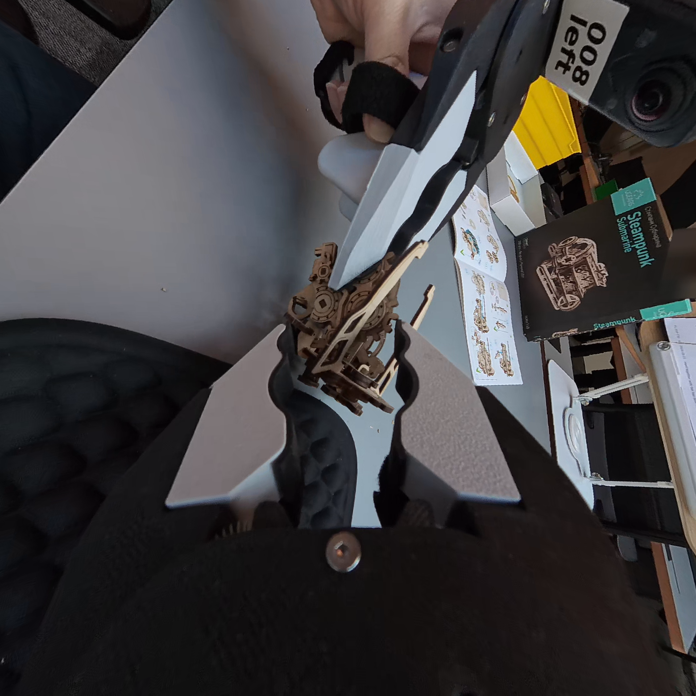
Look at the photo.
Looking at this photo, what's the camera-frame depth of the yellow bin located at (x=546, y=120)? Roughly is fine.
Roughly 503 millimetres

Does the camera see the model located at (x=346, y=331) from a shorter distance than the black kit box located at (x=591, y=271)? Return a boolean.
True

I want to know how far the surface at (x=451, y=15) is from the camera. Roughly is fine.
Roughly 108 millimetres

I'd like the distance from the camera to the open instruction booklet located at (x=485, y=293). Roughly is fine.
Roughly 381 millimetres

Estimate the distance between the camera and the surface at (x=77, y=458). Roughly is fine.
Roughly 99 millimetres

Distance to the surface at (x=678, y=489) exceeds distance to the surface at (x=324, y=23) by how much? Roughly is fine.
Roughly 175 millimetres

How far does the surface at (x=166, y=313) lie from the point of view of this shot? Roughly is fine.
Roughly 141 millimetres

